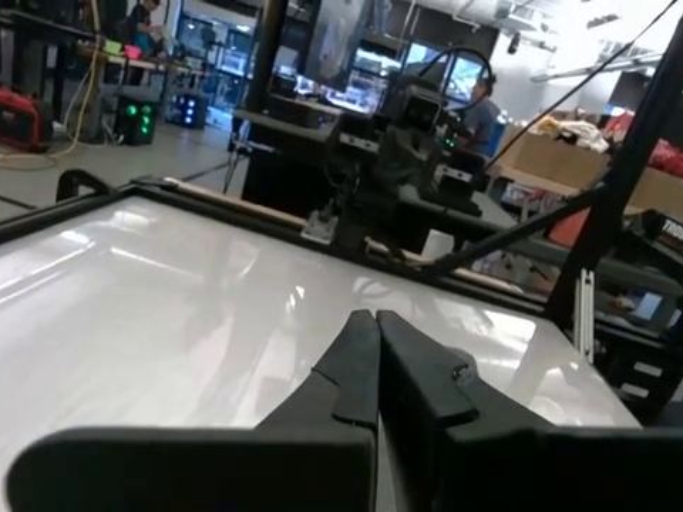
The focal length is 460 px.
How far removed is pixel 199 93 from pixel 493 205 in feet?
14.783

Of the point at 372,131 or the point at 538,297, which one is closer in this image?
the point at 372,131

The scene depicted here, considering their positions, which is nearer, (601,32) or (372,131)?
(372,131)

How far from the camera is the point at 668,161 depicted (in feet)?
8.920

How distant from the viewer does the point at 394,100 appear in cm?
60.8

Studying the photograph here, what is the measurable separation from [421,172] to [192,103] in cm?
518.4

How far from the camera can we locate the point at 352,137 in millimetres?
578

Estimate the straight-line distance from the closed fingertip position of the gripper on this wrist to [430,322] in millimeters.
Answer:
536

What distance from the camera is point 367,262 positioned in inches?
30.13

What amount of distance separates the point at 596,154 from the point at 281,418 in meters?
2.749

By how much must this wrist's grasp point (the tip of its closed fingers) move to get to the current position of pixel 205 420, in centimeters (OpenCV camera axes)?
(-10.8, 10.1, 22.6)

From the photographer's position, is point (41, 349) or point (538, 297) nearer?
point (41, 349)

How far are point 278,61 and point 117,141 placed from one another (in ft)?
13.788

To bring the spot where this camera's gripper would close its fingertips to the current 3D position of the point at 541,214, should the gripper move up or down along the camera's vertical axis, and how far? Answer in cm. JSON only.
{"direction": "up", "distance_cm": 8.9}

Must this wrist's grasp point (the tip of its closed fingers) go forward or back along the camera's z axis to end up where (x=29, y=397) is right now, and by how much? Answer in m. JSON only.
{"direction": "forward", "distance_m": 0.195}

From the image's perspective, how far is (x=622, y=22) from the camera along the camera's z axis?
4.687 meters

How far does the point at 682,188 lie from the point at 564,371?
8.489 ft

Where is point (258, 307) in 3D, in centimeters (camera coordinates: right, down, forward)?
(-9.5, 5.9, 52.1)

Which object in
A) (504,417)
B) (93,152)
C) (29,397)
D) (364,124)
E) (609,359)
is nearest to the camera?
(504,417)

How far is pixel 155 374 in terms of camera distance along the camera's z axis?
366mm

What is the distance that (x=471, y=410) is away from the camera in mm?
62

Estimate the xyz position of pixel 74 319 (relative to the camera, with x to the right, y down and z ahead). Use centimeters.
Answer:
(-23.7, 5.6, 40.1)

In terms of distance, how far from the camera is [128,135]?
4.718 m

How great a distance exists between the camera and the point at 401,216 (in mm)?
1161

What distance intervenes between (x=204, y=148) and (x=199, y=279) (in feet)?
16.681

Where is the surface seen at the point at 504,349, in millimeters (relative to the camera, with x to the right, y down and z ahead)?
(216, 124, 613)

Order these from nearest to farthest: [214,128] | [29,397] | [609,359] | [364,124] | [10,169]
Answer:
[29,397] < [364,124] < [609,359] < [10,169] < [214,128]
